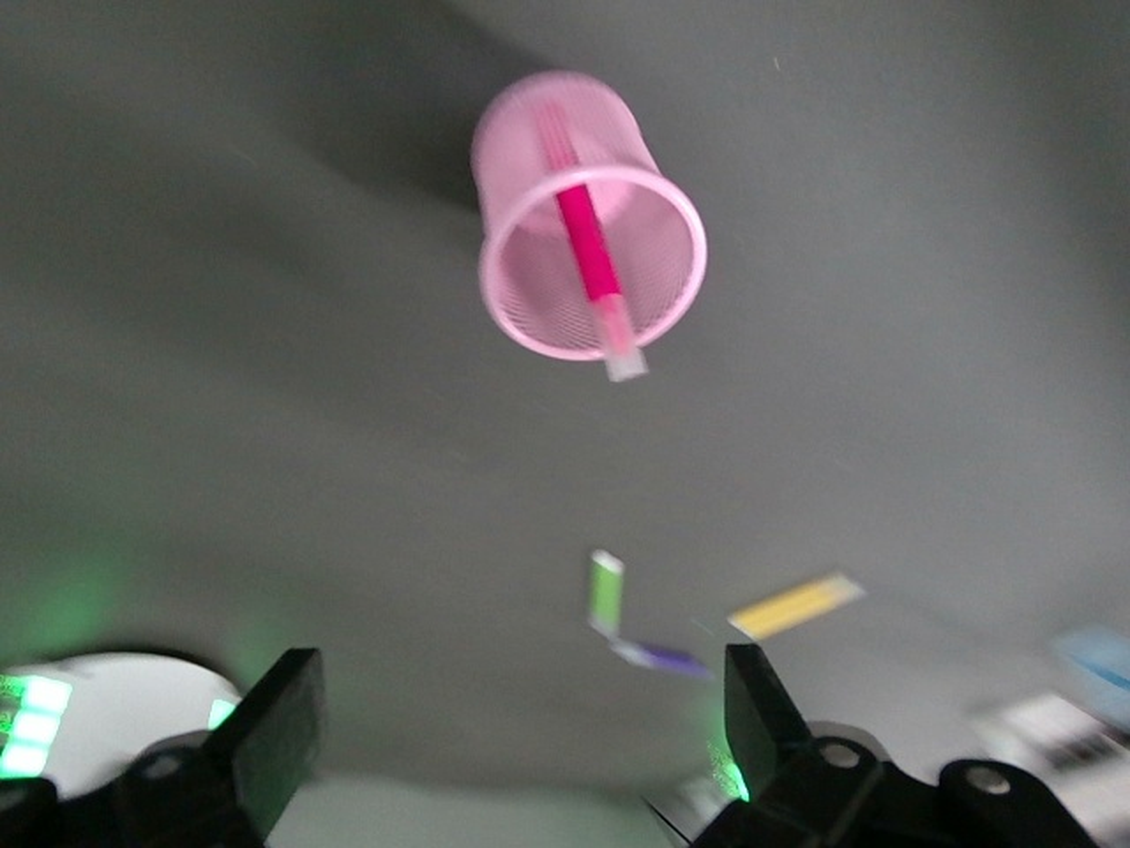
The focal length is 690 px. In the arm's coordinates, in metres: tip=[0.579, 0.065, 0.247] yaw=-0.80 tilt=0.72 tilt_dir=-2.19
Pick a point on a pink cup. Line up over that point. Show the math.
Pink cup: pixel (532, 281)
Spot straight below the gripper: (465, 197)
Error right in the image ~ 0.025 m
Error up in the image ~ -0.013 m
Image right, in the arm's axes = (cos(yaw), sin(yaw)) = (cos(-0.80), sin(-0.80)) = (0.697, -0.717)
Image up, in the arm's axes = (-sin(yaw), cos(yaw)) = (0.717, 0.697)
Move = error right * image right + error up * image up = 0.025 * (0.697, -0.717) + (-0.013) * (0.717, 0.697) = (0.008, -0.027) m
Goal = tip + move = (0.579, 0.065) + (0.008, -0.027) = (0.587, 0.038) m
Length of the move = sqrt(0.008**2 + (-0.027)**2) = 0.028 m
Lined up to begin with (within 0.02 m)? 0.028 >= 0.02, so no
